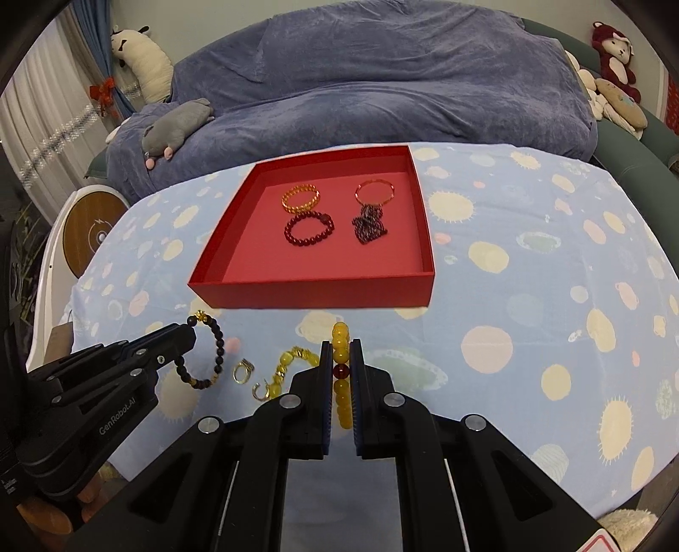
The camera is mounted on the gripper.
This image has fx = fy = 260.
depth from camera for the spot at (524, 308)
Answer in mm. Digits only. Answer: 211
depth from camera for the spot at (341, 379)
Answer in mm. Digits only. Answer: 125
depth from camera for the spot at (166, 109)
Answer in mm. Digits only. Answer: 1014
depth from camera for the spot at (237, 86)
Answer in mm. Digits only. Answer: 1044
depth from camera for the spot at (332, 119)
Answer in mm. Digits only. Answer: 763
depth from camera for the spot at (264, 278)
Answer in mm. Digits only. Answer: 292
